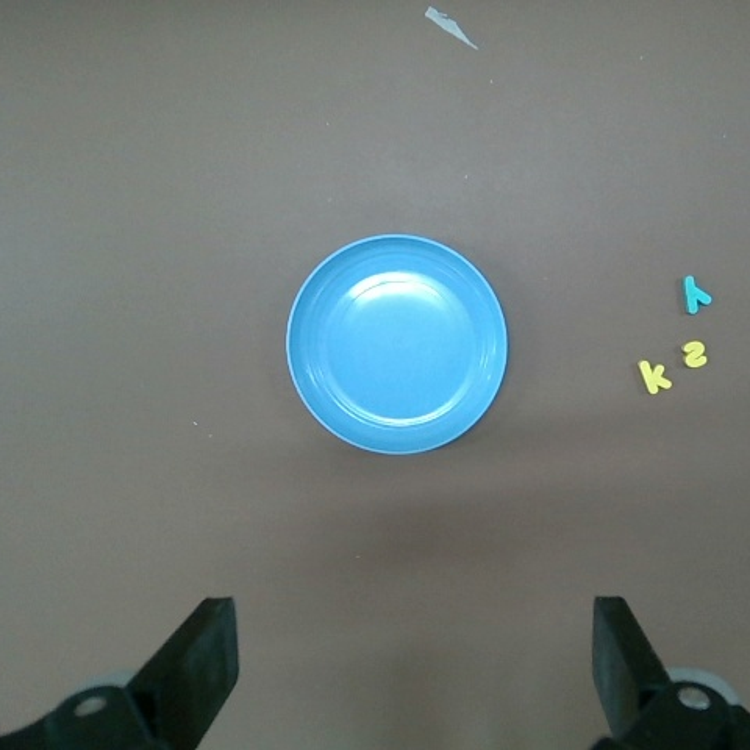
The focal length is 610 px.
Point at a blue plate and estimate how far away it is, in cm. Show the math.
Location: (396, 328)
Opposite edges: (347, 245), (446, 442)
Apparent size = √((446 - 347)² + (442 - 245)²) = 220 px
Real size ≈ 19.8 cm
Depth = focal length · real size / apparent size = 610 · 19.8 / 220 = 54.9 cm
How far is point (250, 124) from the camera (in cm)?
53.9
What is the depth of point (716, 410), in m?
0.58
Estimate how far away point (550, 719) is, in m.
0.62
